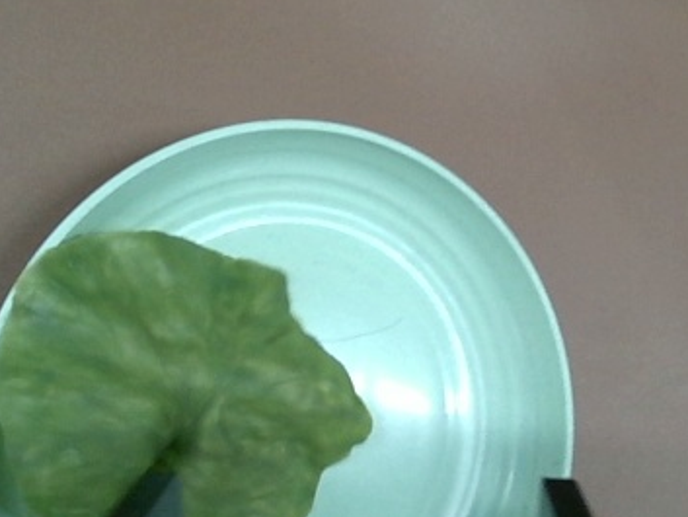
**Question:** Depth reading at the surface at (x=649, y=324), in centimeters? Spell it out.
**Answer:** Thirty-three centimetres.

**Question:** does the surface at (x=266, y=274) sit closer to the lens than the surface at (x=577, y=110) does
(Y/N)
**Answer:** Y.

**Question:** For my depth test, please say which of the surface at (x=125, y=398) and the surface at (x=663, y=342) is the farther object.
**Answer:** The surface at (x=663, y=342).

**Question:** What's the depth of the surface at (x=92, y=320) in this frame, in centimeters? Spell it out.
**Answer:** Twenty-two centimetres.

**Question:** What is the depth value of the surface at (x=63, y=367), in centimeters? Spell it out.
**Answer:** Twenty-one centimetres.

